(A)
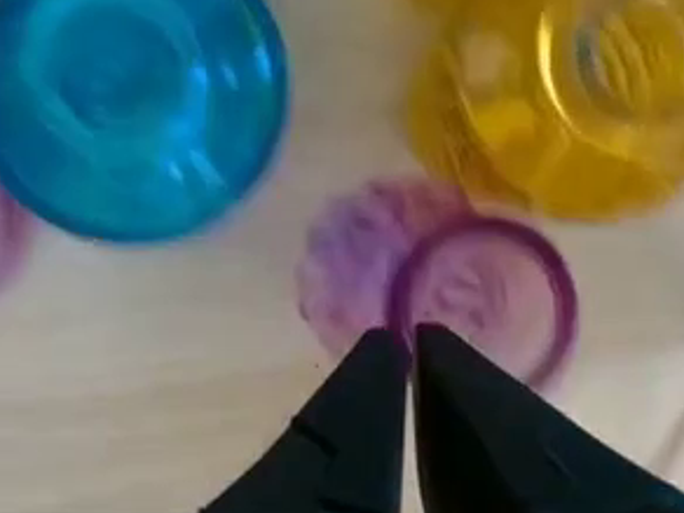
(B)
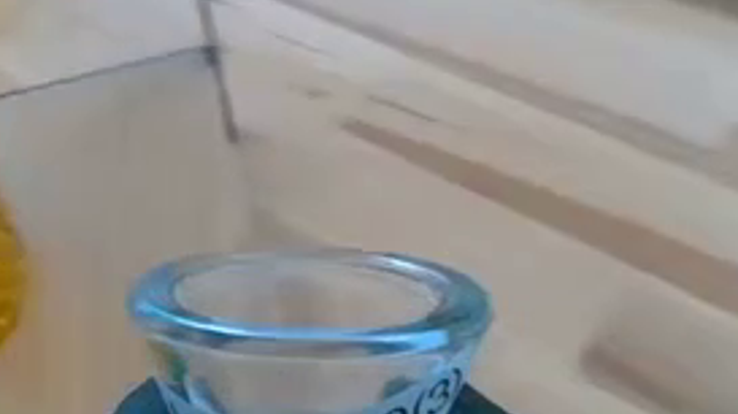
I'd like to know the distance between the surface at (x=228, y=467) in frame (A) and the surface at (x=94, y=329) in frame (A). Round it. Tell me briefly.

It's about 6 centimetres.

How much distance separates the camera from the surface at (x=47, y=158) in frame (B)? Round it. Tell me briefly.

Estimated at 27 centimetres.

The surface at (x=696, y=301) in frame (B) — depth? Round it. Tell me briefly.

Close to 29 centimetres.

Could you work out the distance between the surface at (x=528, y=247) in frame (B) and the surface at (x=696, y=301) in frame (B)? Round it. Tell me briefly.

I'd say 5 centimetres.

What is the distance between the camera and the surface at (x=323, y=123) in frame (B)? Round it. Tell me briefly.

The camera is 33 centimetres from the surface at (x=323, y=123) in frame (B).

